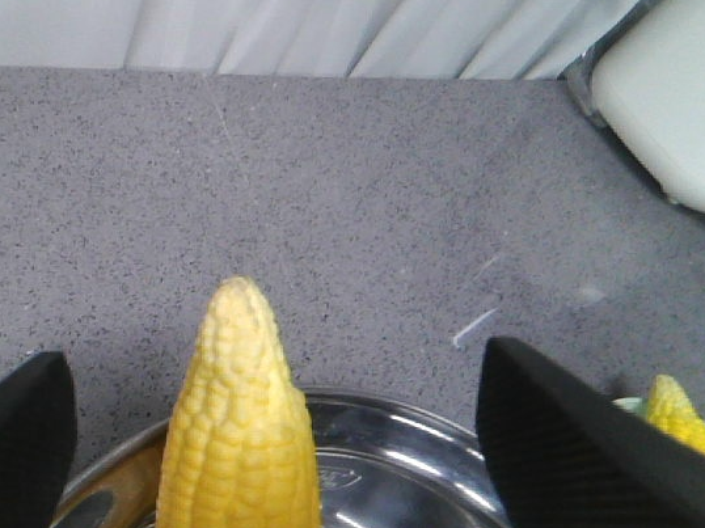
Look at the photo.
If the gripper pulled the yellow corn cob at (x=671, y=412) sideways toward itself, which way would the yellow corn cob at (x=671, y=412) slide, left or right, from the camera's view?
Answer:
Left
If the photo were rotated 180 degrees, which side of the yellow corn cob at (x=671, y=412) would the bright yellow husked cob at (x=240, y=490) be on, right or left?
Answer:
Right
In a nearest-first ordering of the yellow corn cob at (x=671, y=412) and the bright yellow husked cob at (x=240, y=490) by distance from the camera, would placing the bright yellow husked cob at (x=240, y=490) first be wrong or correct?
Answer:
Correct
Stretching a string straight from the camera to each, which of the yellow corn cob at (x=671, y=412) or the bright yellow husked cob at (x=240, y=490) needs more string?
Answer:
The yellow corn cob
